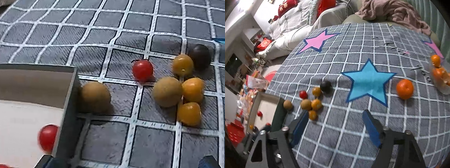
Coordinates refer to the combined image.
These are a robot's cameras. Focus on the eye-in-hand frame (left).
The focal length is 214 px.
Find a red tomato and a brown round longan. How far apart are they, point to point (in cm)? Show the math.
Red tomato: at (143, 69), depth ≈ 19.7 cm
Brown round longan: at (95, 97), depth ≈ 17.3 cm
Gap across the image ≈ 4.8 cm
Depth gap = 19.7 - 17.3 = 2.4 cm
Total distance = √(gap across the image² + depth gap²) = √(4.8² + 2.4²) = 5.4 cm
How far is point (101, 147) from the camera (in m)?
0.17
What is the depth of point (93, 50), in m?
0.22
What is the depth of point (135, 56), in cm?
22.5
